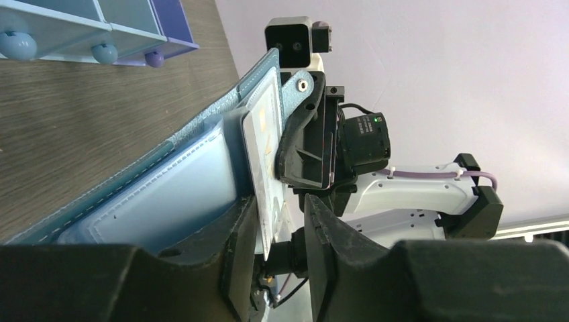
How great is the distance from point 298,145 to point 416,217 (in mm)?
329

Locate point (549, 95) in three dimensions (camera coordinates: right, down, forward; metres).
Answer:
(0.647, -0.161, 0.699)

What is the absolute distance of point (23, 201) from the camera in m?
0.196

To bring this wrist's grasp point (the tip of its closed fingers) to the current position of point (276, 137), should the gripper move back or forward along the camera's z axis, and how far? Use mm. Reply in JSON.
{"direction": "forward", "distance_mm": 34}

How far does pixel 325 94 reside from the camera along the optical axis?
260 mm

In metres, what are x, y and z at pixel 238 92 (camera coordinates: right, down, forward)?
(-0.023, -0.034, 0.143)

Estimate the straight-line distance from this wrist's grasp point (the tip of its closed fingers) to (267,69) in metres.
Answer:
0.077

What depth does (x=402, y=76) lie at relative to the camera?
71.4 centimetres

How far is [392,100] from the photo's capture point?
0.736 metres

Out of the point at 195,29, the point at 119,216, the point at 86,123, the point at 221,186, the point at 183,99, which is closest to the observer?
the point at 119,216

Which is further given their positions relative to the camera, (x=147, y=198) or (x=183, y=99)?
(x=183, y=99)

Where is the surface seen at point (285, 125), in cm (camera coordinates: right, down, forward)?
(0.1, -2.7, 21.1)

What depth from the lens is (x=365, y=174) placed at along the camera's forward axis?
0.382m

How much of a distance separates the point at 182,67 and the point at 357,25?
0.440m

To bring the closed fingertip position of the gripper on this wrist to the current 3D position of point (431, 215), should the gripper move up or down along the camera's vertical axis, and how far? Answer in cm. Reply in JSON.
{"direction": "down", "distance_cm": 6.7}

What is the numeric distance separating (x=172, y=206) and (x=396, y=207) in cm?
36.4

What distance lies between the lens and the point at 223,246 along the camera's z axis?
77 mm

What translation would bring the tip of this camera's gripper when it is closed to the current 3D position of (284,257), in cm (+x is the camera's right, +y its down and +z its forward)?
(0.4, 16.5, 40.2)

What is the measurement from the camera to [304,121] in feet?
0.705

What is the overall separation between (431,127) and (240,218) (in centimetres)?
76.9

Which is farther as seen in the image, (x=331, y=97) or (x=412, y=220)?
(x=412, y=220)

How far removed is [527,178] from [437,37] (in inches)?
18.07

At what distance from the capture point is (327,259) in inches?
2.77

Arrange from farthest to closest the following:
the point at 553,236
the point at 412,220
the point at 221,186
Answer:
1. the point at 553,236
2. the point at 412,220
3. the point at 221,186

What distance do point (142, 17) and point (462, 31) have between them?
69.9cm

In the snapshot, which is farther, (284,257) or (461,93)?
(461,93)

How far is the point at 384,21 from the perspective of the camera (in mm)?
675
